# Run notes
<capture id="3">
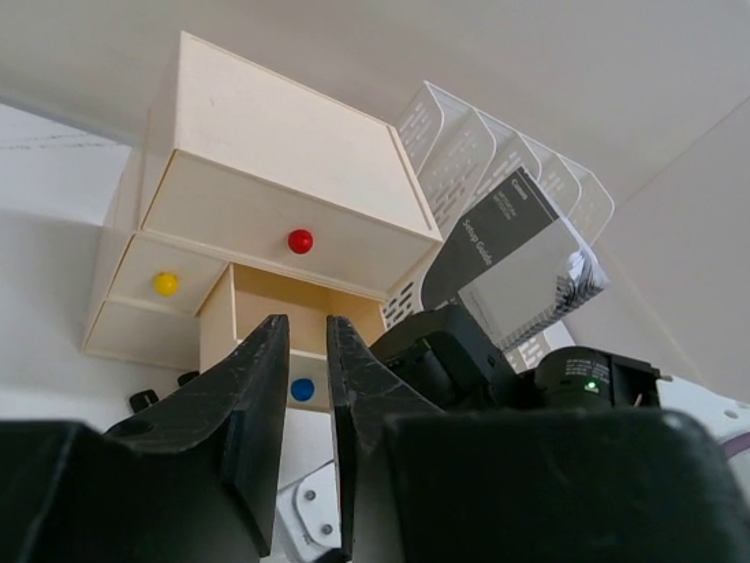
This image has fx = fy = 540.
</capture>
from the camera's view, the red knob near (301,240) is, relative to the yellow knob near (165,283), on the right.
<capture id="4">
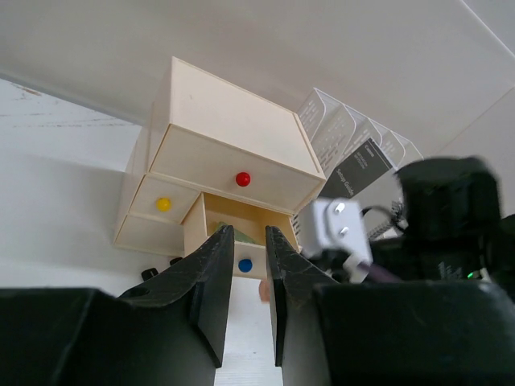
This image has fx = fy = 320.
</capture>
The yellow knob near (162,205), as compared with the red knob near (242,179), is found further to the left in the image.
